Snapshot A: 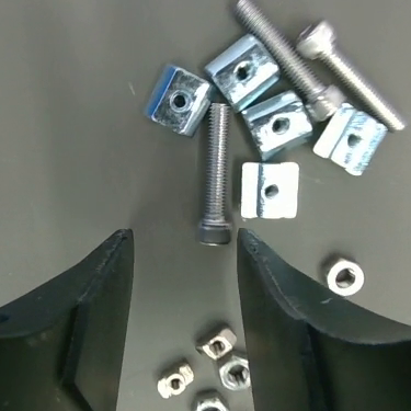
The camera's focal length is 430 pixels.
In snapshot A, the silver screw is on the right.
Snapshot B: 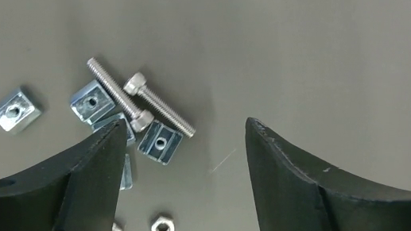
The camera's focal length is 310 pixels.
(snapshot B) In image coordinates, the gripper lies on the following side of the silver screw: right.
